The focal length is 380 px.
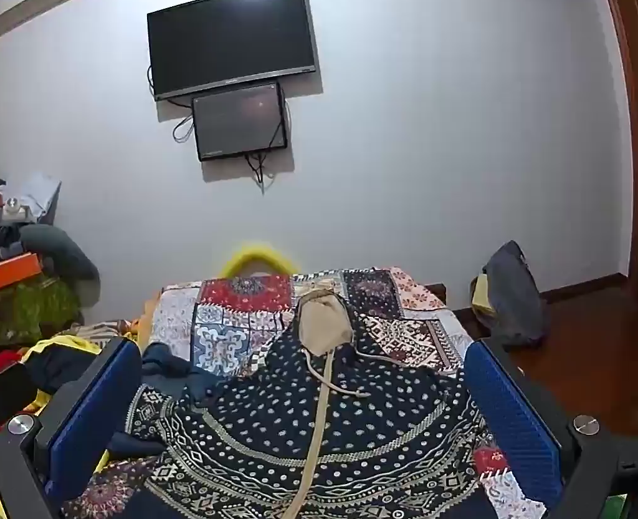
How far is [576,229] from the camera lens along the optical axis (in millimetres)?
1728

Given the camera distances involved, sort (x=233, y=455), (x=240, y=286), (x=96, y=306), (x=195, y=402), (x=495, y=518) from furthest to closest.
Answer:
(x=96, y=306), (x=240, y=286), (x=195, y=402), (x=233, y=455), (x=495, y=518)

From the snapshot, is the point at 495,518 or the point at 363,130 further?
the point at 363,130

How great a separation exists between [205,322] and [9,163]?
1709mm

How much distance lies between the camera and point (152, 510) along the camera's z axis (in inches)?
13.83

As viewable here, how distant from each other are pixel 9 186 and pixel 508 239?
8.476 ft

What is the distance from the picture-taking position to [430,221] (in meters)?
1.69

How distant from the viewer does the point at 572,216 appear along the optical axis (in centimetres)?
170.8

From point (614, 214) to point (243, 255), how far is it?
2036 mm

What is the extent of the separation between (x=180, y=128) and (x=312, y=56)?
0.66m

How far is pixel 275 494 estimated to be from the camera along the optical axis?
38.4cm

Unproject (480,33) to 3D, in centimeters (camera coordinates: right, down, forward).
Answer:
(77.3, -104.2, 146.9)

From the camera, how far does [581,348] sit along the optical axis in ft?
4.57

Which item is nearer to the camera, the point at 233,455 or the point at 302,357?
the point at 233,455

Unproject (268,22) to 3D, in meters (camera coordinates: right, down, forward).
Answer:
(-0.205, -0.996, 1.393)

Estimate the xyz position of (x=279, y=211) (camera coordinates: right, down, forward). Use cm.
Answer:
(-17.2, -21.0, 166.6)

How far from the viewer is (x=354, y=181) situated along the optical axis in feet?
5.38

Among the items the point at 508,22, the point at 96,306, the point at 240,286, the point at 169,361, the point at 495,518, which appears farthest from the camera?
the point at 96,306

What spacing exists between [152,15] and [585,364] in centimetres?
239.8

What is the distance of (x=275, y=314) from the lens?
92.9 centimetres

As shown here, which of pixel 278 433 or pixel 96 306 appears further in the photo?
pixel 96 306

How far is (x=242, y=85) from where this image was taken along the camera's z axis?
4.832ft

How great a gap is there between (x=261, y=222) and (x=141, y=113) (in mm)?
762
